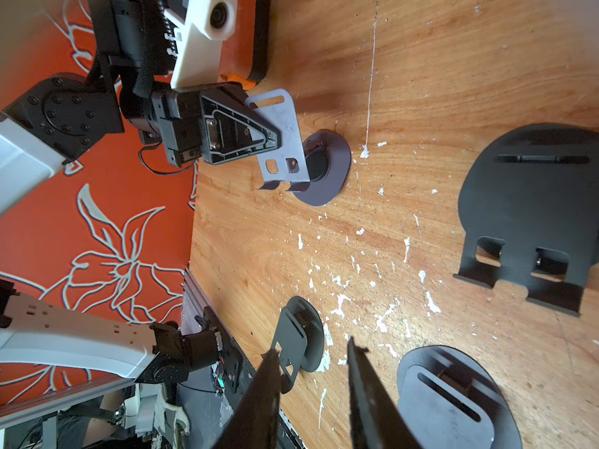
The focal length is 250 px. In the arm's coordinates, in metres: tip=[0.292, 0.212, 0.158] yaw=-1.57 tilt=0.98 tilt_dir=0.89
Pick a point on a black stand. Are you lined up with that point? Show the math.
Black stand: pixel (545, 202)
Spot straight below the gripper: (461, 303)
Gap right in the image ≈ 0.052 m
Gap up in the image ≈ 0.064 m
Image right, in the arm's axes = (cos(yaw), sin(yaw)) = (cos(-1.57), sin(-1.57)) = (0.001, -1.000)
Image up, in the arm's axes = (-sin(yaw), cos(yaw)) = (1.000, 0.001)
Move = gap right * image right + gap up * image up = 0.052 * (0.001, -1.000) + 0.064 * (1.000, 0.001) = (0.064, -0.052) m
Goal = tip + move = (0.292, 0.212) + (0.064, -0.052) = (0.356, 0.160) m
Length of the move = sqrt(0.064^2 + (-0.052)^2) = 0.082 m
Lined up (within 0.02 m)? 0.082 >= 0.02, so no
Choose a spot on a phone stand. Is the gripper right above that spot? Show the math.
Phone stand: pixel (325, 171)
Spot straight below the gripper: (461, 303)
Gap right in the image ≈ -0.136 m
Gap up in the image ≈ 0.120 m
Image right, in the arm's axes = (cos(yaw), sin(yaw)) = (cos(-1.57), sin(-1.57)) = (0.001, -1.000)
Image up, in the arm's axes = (-sin(yaw), cos(yaw)) = (1.000, 0.001)
Move = gap right * image right + gap up * image up = -0.136 * (0.001, -1.000) + 0.120 * (1.000, 0.001) = (0.120, 0.136) m
Goal = tip + move = (0.292, 0.212) + (0.120, 0.136) = (0.412, 0.348) m
Length of the move = sqrt(0.120^2 + 0.136^2) = 0.181 m
Lined up (within 0.02 m)? 0.181 >= 0.02, so no
